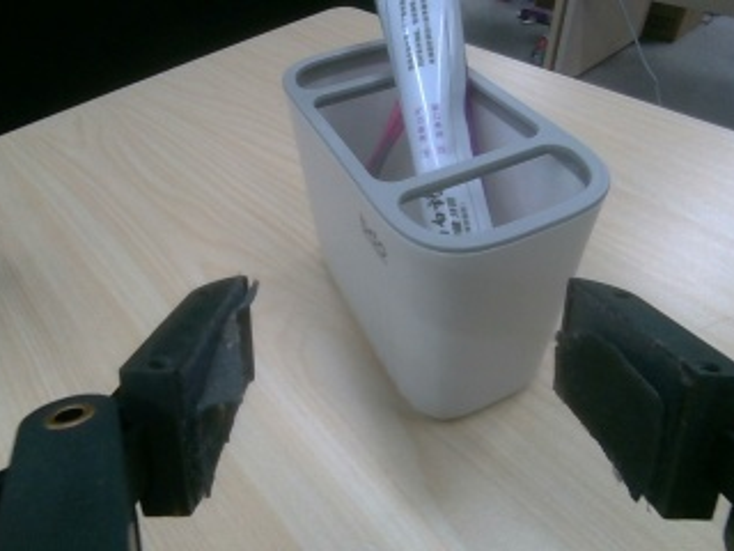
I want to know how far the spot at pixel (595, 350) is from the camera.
8.6 centimeters.

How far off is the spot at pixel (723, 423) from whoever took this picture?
6.6 centimeters.

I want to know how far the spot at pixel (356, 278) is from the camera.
22.8 centimeters.

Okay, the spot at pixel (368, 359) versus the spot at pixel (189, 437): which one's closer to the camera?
The spot at pixel (189, 437).

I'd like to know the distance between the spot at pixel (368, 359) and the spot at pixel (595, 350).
17.3 centimeters.

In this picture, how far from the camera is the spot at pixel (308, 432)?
22.7 centimeters.

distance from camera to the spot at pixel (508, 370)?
21.0 centimeters.

